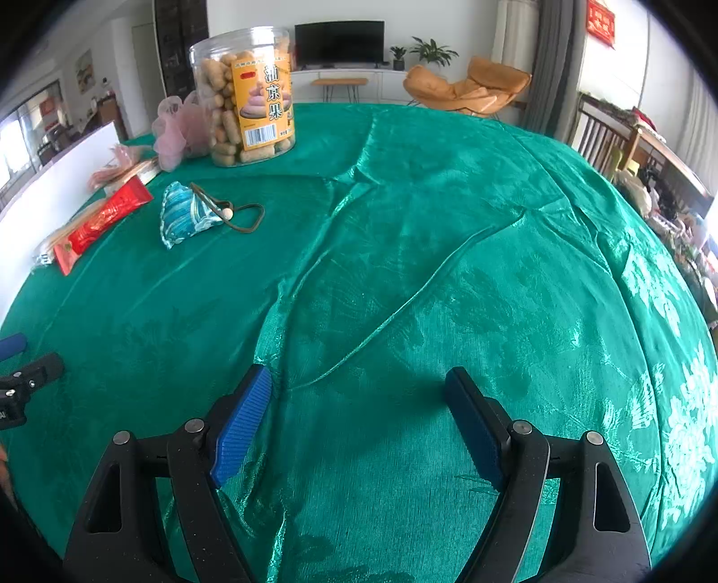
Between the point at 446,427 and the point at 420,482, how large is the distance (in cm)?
2.7

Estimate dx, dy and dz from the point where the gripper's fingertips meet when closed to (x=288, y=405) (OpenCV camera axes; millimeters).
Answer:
(-30, 11, -18)

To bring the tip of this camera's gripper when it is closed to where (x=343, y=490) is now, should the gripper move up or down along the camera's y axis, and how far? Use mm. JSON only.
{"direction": "down", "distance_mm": 39}

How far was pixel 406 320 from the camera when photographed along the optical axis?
0.455 feet

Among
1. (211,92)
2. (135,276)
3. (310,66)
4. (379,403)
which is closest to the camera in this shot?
(379,403)

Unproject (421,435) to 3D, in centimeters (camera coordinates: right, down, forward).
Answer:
(2.7, 5.8, 10.3)

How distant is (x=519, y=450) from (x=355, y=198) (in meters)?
0.197

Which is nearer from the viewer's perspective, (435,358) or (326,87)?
(435,358)

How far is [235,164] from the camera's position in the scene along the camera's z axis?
25.8 centimetres

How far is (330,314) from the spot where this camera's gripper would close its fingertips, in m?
0.033

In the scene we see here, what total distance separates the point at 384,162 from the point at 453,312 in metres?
0.184

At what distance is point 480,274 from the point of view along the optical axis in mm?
159

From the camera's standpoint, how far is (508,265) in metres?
0.165

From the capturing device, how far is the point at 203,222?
177 millimetres

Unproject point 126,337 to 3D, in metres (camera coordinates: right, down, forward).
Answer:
(-0.144, 0.025, 0.129)

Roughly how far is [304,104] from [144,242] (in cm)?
41.9

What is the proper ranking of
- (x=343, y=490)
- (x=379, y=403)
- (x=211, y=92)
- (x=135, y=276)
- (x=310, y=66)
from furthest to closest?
1. (x=310, y=66)
2. (x=211, y=92)
3. (x=135, y=276)
4. (x=379, y=403)
5. (x=343, y=490)

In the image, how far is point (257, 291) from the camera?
151 mm

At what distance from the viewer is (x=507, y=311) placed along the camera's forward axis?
0.465ft

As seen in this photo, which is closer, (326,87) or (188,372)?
(188,372)

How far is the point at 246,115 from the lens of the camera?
0.711ft

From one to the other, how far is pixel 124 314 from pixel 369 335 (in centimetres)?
16.4

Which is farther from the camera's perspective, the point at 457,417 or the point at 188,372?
the point at 188,372

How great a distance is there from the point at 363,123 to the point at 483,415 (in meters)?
0.394

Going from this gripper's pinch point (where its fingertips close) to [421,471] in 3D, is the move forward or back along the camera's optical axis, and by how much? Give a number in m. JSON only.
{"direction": "back", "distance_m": 0.036}

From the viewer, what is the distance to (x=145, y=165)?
0.835 feet

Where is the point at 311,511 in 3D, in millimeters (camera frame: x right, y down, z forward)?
(-17, 83, 83)
